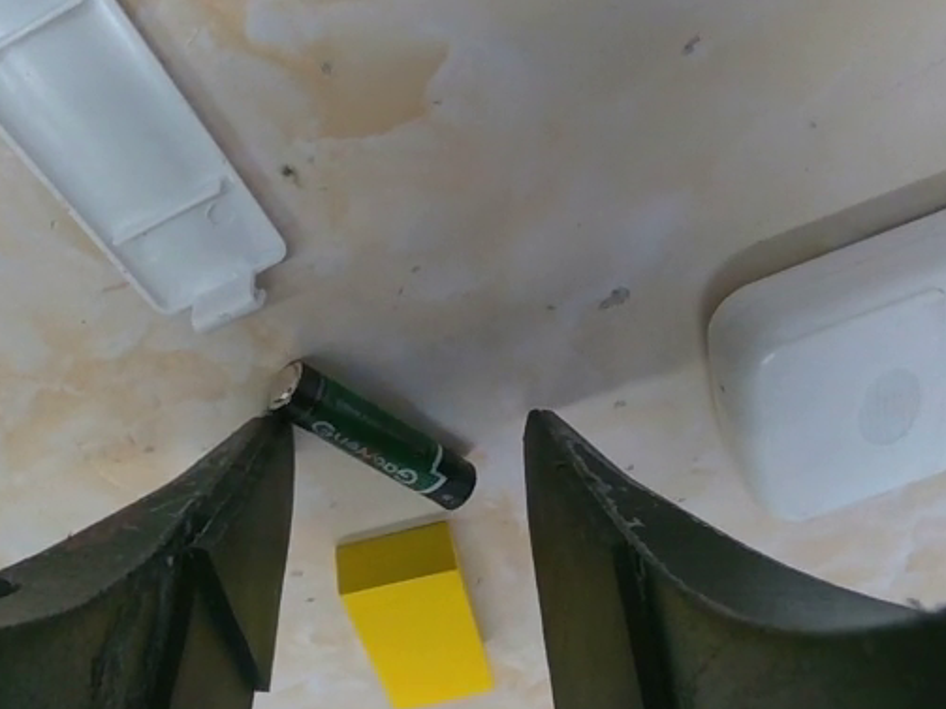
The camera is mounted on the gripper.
Would you say the yellow wheeled block is wider than 0.01 meters?
yes
Which is nearer to us in this shot, the yellow wheeled block or the dark battery? Use a full sentence.
The yellow wheeled block and the dark battery differ in depth, and the closer of them is the dark battery.
Determine the distance from the yellow wheeled block located at x=403, y=593 to the dark battery located at x=320, y=405. Measure in m. Use a full sentence.
The direct distance between the yellow wheeled block located at x=403, y=593 and the dark battery located at x=320, y=405 works out to 0.05 meters.
